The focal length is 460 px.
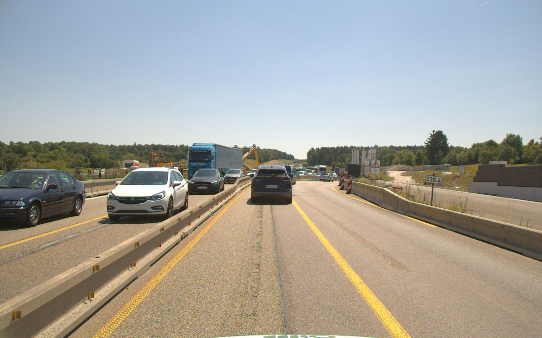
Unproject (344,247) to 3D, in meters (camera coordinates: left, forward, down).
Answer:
(-1.34, 8.80, 1.50)

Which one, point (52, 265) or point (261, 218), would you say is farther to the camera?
point (261, 218)

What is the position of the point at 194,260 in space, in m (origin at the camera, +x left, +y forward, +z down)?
(1.33, 7.50, 1.48)

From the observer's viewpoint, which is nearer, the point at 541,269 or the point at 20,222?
the point at 541,269

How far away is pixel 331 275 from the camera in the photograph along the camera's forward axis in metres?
6.51

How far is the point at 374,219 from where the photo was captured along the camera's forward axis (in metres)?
14.1

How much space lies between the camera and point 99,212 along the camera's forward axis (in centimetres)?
1552

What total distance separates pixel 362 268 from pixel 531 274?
101 inches

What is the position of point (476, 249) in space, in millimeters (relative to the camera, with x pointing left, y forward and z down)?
(-4127, 9376, 1628)

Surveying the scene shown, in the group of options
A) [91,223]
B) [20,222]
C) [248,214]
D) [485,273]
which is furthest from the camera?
[248,214]

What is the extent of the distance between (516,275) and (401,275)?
1.85 metres

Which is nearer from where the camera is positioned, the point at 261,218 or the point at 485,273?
the point at 485,273

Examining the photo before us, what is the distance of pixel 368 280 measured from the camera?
20.7 feet

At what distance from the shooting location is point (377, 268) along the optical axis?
7.02 meters

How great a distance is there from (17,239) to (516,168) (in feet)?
249

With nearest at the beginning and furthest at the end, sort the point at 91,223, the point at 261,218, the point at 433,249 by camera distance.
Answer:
1. the point at 433,249
2. the point at 91,223
3. the point at 261,218

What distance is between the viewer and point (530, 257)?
8625mm

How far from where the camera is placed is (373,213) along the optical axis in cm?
1650

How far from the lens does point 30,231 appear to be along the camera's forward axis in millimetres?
10931

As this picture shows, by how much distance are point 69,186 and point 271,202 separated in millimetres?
8563

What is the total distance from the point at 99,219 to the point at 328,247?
7829 millimetres

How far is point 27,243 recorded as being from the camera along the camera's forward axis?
9.10m

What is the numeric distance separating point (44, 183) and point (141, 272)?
8.25 meters
